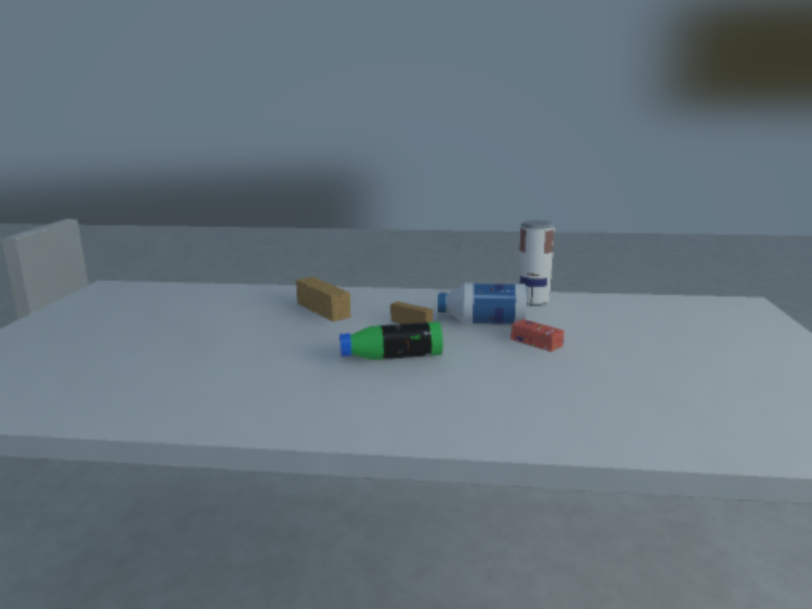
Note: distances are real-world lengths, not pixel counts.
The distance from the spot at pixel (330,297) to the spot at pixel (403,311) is 11.4 cm.
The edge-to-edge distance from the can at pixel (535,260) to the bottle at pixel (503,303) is 5.5 cm.
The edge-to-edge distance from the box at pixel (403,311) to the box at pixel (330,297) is 6.6 cm.
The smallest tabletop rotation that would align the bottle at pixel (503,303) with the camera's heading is 84°.
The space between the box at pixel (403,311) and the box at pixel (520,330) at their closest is 12.2 cm.
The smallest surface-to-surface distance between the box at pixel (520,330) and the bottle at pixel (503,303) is 1.7 cm.
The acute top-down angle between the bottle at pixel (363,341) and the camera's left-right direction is 10°.
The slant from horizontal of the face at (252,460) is 90°.
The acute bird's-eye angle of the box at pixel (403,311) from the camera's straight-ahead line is 54°.
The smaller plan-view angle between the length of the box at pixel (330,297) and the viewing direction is 37°.
